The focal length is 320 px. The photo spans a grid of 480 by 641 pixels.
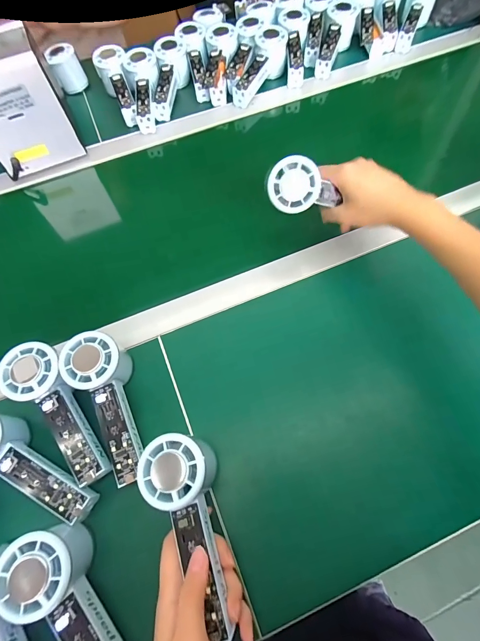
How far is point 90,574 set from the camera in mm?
289

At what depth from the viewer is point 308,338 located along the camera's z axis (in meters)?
0.757

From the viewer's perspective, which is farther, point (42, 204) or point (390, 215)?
point (42, 204)

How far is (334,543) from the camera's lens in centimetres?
64.6

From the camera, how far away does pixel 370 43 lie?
0.603 meters

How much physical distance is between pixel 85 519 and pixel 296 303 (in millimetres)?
577

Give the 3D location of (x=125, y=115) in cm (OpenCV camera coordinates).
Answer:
(-19.6, -35.1, 55.3)

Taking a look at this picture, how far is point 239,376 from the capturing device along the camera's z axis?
78.4 centimetres

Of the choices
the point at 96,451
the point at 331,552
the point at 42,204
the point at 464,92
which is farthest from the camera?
the point at 464,92

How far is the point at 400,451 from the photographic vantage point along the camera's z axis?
0.637m

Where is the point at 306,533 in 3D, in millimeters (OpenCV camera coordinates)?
(138, 439, 668)

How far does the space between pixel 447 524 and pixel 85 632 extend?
0.578m

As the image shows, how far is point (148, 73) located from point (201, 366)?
0.586 m

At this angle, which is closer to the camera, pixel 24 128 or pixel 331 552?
pixel 24 128

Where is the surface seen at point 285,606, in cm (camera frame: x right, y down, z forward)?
(8.5, 53.6, 60.6)

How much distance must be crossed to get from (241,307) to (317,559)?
0.544 m

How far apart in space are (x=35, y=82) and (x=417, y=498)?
903mm

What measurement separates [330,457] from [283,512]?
6.09 inches

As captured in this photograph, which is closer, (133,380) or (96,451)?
(96,451)

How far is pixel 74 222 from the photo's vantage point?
634mm

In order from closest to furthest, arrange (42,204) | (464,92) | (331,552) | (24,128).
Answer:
(24,128), (42,204), (331,552), (464,92)

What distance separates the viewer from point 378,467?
654mm

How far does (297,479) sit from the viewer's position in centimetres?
71.9
